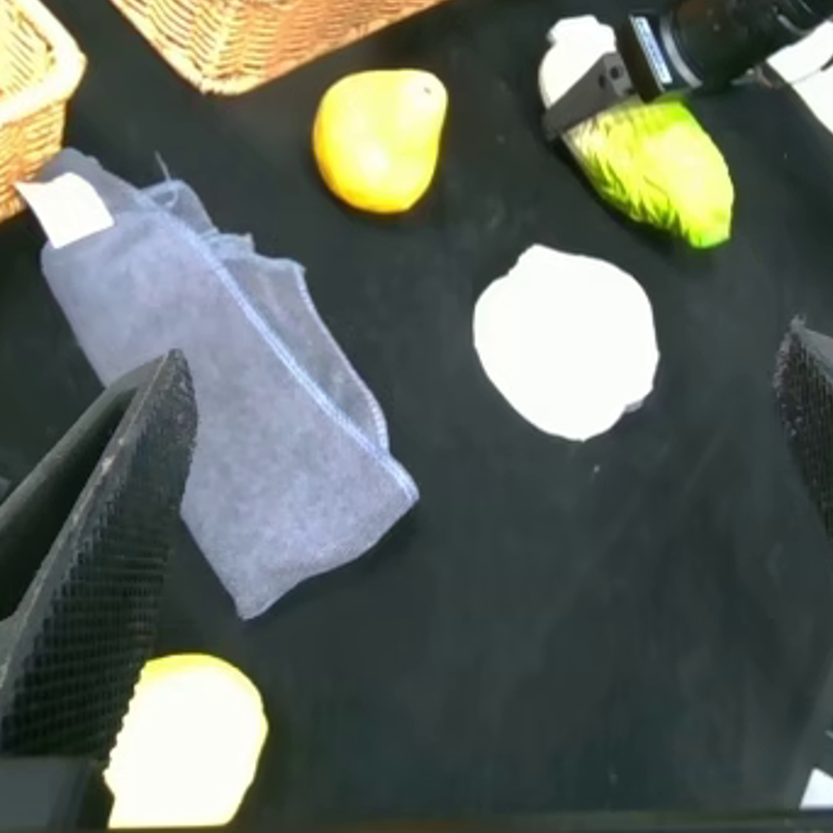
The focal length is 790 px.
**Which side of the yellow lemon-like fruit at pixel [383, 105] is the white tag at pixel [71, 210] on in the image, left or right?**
left

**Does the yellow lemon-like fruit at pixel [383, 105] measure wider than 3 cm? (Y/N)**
Y

